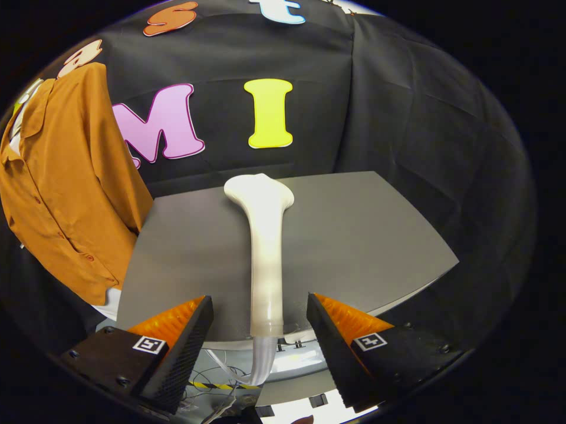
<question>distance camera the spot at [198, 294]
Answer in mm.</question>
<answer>Approx. 199 millimeters.</answer>
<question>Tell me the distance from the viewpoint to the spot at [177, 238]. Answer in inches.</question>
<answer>Approx. 10.7 inches.</answer>
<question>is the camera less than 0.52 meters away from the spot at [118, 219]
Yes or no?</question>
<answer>Yes.</answer>
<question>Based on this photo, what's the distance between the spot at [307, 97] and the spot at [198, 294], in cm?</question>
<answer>Approx. 76.3 centimeters.</answer>
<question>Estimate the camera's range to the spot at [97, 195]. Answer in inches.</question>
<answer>Approx. 7.2 inches.</answer>
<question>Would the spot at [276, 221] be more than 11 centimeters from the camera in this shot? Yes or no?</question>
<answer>Yes.</answer>
